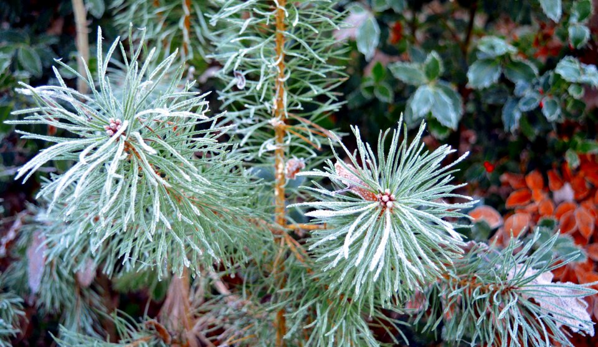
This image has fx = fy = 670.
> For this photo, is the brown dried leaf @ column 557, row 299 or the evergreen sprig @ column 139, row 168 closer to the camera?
evergreen sprig
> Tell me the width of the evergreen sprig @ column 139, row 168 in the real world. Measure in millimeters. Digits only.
121
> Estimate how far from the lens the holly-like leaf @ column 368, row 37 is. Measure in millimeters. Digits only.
621
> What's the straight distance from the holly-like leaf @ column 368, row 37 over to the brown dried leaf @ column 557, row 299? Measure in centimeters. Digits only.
29.9
